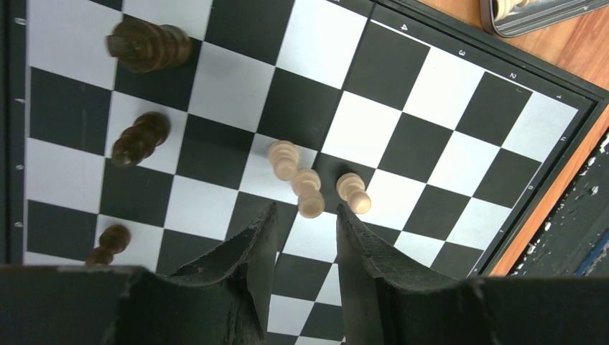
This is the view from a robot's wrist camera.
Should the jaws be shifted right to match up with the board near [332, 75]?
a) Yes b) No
a)
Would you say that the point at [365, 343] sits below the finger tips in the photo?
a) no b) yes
b)
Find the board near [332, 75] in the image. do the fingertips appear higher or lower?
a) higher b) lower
b)
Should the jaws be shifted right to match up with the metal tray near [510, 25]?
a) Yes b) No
a)
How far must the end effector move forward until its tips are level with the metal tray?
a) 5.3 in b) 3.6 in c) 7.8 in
b)
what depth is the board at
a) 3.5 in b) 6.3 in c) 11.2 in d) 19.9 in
b)
